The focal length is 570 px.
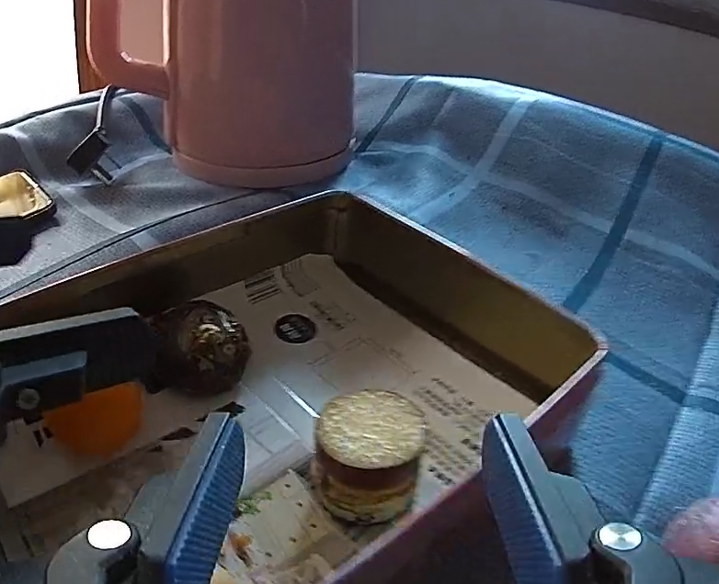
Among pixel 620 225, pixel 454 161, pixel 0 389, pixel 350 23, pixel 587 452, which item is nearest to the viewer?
pixel 0 389

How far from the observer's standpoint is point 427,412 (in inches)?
8.39

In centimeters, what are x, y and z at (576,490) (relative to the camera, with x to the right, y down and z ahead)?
(3.7, 3.5, 8.9)

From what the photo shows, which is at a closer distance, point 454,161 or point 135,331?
point 135,331

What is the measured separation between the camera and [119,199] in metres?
0.336

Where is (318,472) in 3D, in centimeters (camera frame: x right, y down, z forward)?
(-1.3, 5.6, 16.9)

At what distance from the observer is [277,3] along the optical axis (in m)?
0.319

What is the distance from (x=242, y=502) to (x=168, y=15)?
316 mm

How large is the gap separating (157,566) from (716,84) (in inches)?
79.40

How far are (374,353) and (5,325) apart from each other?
15.0cm

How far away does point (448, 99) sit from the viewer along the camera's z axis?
420mm

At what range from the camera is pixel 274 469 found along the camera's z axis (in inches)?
7.34

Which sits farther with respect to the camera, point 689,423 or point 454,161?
point 454,161

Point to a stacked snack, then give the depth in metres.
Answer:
(368, 463), 0.155 metres

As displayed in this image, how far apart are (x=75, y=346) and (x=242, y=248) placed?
13.5 cm

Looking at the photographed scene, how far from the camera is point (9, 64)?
144.8 centimetres

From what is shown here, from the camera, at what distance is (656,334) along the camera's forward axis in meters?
0.264

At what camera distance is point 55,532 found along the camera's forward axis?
15.3 centimetres
